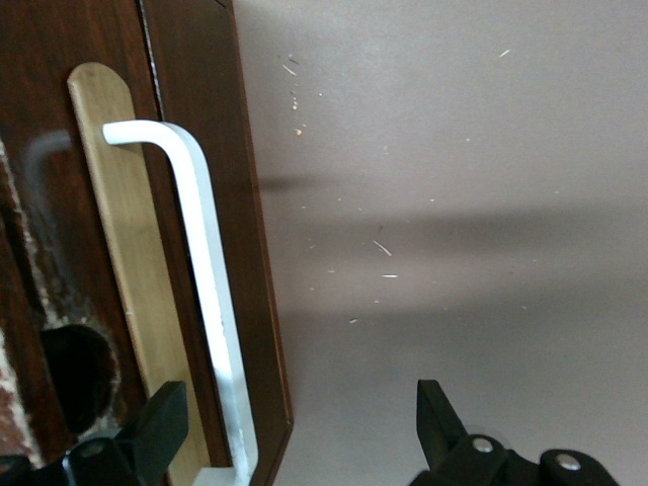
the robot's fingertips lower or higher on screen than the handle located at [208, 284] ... lower
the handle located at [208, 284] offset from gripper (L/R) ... left by 4 centimeters
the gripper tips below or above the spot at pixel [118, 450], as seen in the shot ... above
